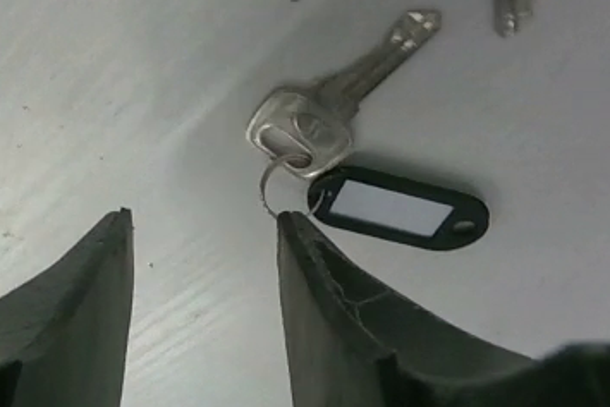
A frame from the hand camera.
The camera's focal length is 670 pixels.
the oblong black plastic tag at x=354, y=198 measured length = 4.8 cm.
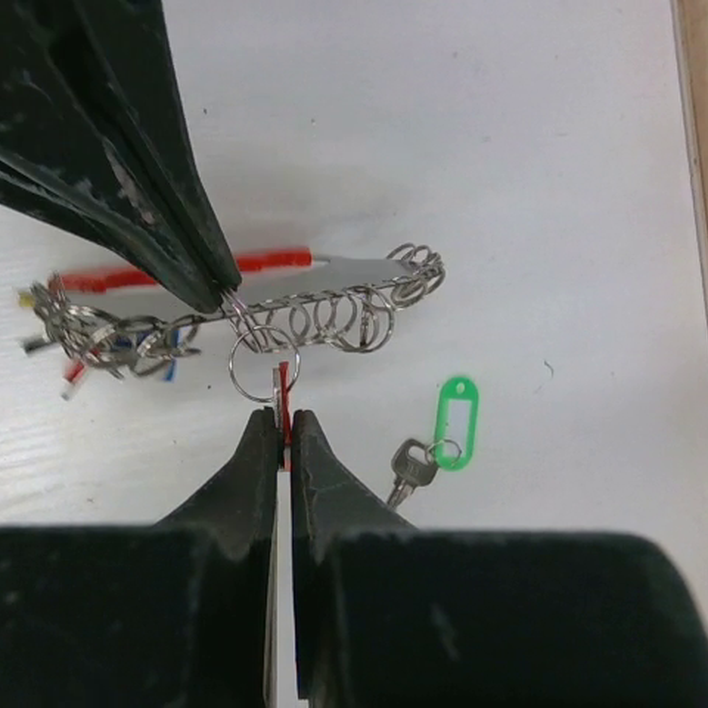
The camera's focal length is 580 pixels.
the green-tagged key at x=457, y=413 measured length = 4.9 cm.
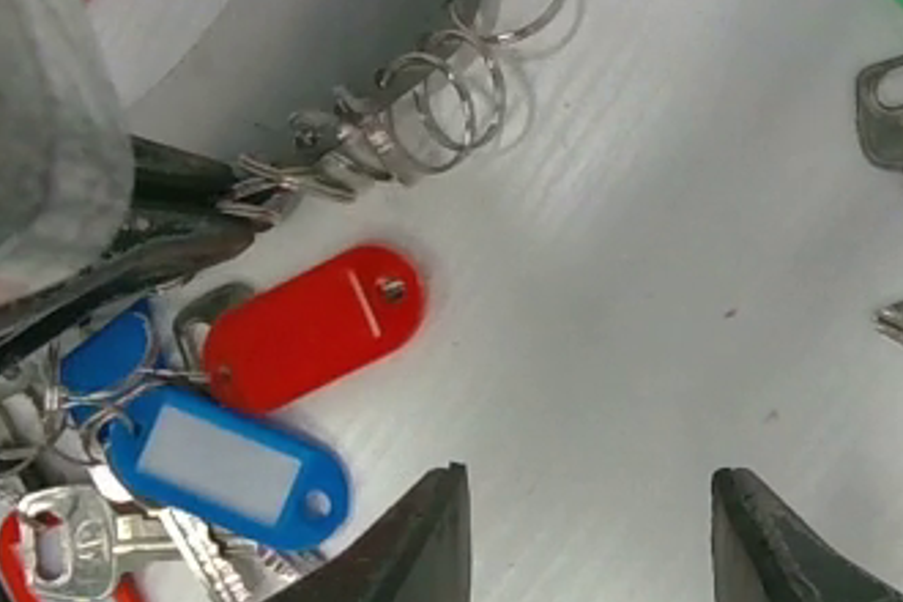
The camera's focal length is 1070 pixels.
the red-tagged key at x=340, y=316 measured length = 4.8 cm.
